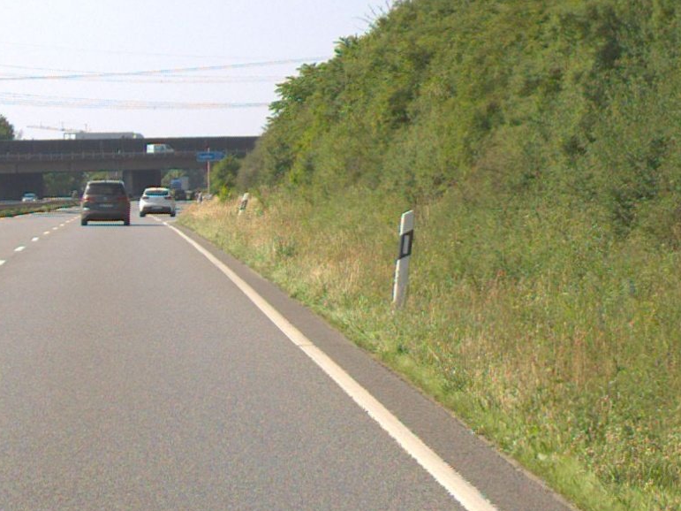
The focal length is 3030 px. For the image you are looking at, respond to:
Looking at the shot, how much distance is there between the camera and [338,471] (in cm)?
1540

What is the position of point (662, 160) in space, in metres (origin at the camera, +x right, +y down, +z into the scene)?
(3.80, -1.11, 36.07)

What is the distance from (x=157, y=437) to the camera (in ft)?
56.7

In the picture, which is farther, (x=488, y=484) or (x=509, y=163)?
(x=509, y=163)

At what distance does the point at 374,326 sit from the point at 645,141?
1042cm

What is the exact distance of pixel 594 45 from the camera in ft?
153

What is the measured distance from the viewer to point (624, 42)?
40.9 meters

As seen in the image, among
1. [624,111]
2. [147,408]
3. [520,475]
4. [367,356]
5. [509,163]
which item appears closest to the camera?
[520,475]

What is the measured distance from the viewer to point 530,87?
57088 millimetres

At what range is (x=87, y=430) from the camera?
17.5 meters

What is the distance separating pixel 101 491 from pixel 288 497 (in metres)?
0.94

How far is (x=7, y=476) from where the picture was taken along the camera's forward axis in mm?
15023

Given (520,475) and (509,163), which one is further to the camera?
(509,163)

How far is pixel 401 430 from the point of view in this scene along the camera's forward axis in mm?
17733

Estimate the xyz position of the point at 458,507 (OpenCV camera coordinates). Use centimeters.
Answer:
(54, 114, 1383)

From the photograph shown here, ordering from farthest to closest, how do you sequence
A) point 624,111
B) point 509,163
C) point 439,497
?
1. point 509,163
2. point 624,111
3. point 439,497

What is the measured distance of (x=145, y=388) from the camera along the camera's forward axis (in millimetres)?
20881

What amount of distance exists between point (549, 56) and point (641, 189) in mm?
16422

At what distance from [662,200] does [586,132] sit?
18.0 feet

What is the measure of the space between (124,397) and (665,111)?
1902 centimetres

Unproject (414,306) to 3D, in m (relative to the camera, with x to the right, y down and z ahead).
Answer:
(0.73, 0.49, 29.90)

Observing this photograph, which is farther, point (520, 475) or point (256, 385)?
point (256, 385)

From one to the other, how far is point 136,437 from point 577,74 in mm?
30923
